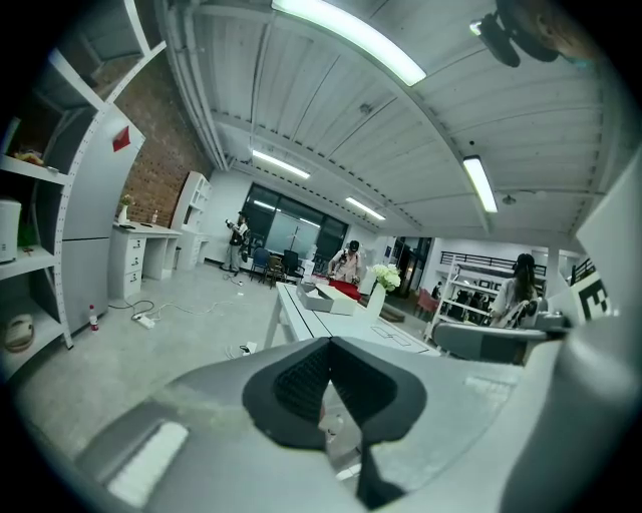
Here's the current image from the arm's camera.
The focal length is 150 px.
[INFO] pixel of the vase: x=379, y=289
